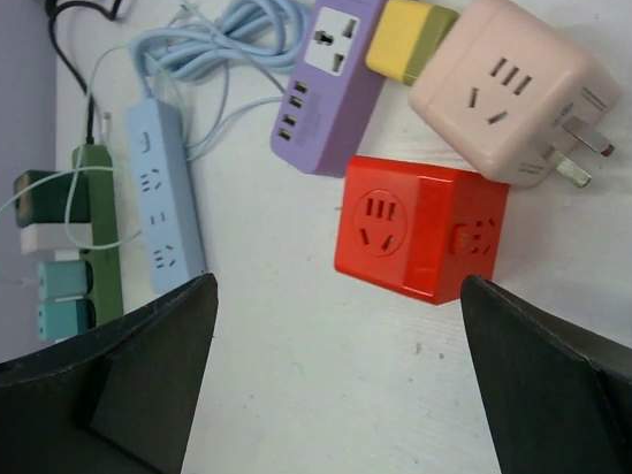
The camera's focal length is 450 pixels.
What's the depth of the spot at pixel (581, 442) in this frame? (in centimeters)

7.1

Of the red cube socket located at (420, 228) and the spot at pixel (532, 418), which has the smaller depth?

spot at pixel (532, 418)

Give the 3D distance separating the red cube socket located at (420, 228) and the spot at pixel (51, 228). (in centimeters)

43.8

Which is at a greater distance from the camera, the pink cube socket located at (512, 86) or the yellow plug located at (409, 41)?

yellow plug

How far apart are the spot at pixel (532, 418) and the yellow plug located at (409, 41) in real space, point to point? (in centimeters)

19.5

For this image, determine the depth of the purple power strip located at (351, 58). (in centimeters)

25.1

